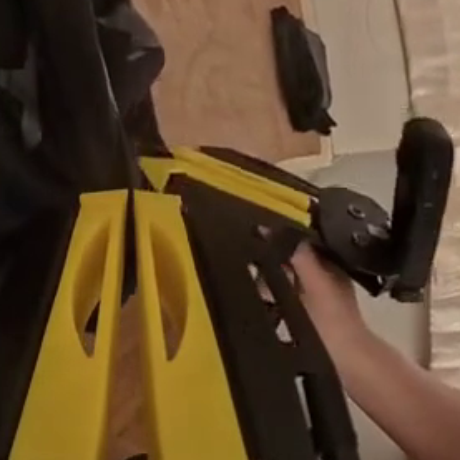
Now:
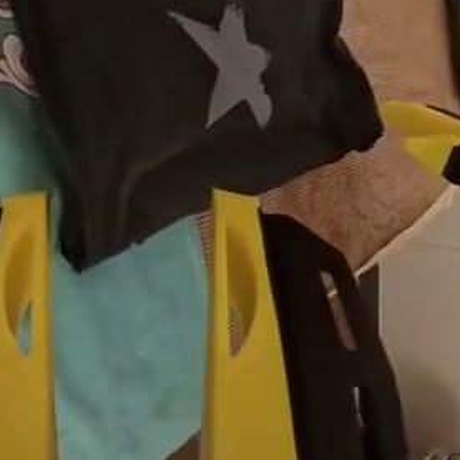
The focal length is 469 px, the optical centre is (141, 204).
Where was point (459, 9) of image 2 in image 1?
[283, 37]
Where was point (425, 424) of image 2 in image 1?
hidden
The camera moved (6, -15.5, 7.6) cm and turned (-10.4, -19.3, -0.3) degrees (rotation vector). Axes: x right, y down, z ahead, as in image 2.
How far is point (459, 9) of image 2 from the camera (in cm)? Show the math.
Match in image 1: (283, 37)
Lens distortion: too large to triangulate
Estimated depth ≈ 49.7 cm
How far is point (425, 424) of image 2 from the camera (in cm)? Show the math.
Match in image 1: hidden, so can't triangulate
Estimated depth ≈ 127.8 cm
